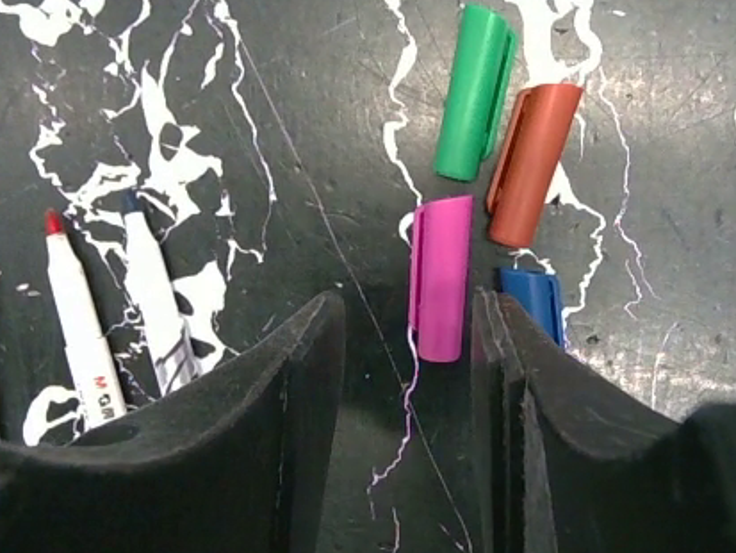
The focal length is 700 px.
Is the separation between point (x=546, y=400) and the camera under 5 centimetres? Yes or no? Answer: No
How far back from point (x=638, y=473) is point (x=123, y=366) along the optical axis in centimetres? A rough figure will do. Answer: 16
Please tell me the depth of point (x=339, y=156) as seen from the camera. [centimetres] A rough figure will do. Answer: 18
What is the depth value of point (x=549, y=57) in centimetres? A rough figure will do. Answer: 17
Quick one: depth of point (x=155, y=316) in centimetres? A rough figure will do. Answer: 19
What's the depth to point (x=351, y=16) in centimetres? A rough figure will do. Answer: 18
dist point (x=546, y=400) to point (x=123, y=366) in centimetres? A rough figure will do. Answer: 14
